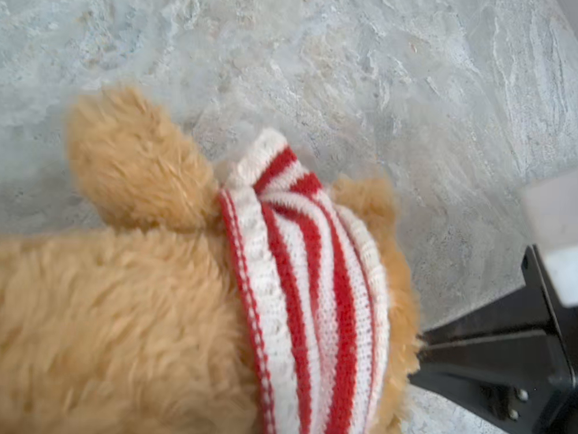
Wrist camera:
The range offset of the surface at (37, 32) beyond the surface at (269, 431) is 0.140 metres.
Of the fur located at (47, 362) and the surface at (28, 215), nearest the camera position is the fur located at (47, 362).
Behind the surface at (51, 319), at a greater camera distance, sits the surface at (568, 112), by 0.405 metres.
